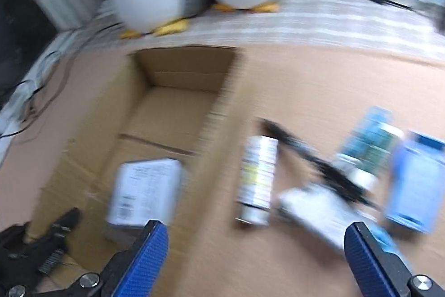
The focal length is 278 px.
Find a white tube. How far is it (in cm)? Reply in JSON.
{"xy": [256, 181], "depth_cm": 24.0}
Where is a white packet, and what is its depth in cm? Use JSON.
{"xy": [320, 212], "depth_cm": 19.9}
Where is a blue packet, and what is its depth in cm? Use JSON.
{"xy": [419, 183], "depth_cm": 19.2}
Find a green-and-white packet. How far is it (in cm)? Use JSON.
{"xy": [377, 153], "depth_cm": 22.0}
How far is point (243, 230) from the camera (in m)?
0.231
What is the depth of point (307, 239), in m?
0.214
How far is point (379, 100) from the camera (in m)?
0.259
